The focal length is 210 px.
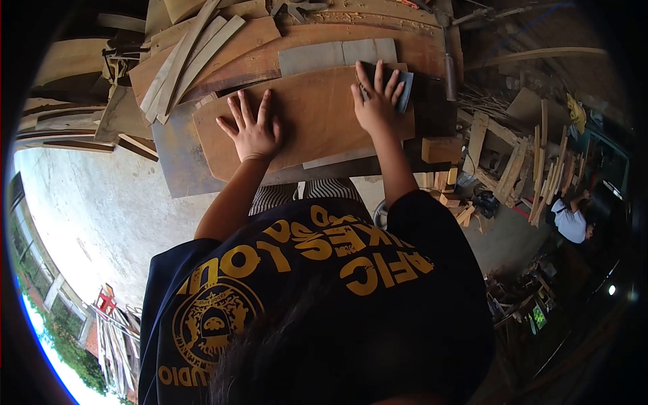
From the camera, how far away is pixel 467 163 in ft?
4.360

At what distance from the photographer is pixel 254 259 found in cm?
17.3

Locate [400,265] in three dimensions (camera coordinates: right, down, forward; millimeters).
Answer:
(81, 68, 210)

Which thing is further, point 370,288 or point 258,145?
point 258,145

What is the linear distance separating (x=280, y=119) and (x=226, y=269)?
13.22 inches

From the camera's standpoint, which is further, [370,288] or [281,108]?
[281,108]

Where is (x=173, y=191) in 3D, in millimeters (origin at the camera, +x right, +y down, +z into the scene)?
(-463, -34, 504)

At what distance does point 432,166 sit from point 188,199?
1.566m

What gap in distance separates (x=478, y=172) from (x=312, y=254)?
62.28 inches

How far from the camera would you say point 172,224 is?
1392 millimetres

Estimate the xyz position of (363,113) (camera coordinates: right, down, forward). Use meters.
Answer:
(0.077, -0.182, 0.389)

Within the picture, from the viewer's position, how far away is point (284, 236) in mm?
228

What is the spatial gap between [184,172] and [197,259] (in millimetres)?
413

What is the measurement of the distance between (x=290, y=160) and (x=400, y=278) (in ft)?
1.171

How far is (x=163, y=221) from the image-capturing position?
1.372 m

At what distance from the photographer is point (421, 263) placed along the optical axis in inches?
8.97

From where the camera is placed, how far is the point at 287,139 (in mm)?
432

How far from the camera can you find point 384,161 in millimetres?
400

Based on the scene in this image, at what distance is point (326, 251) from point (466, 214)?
6.433 feet

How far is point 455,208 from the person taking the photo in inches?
58.33
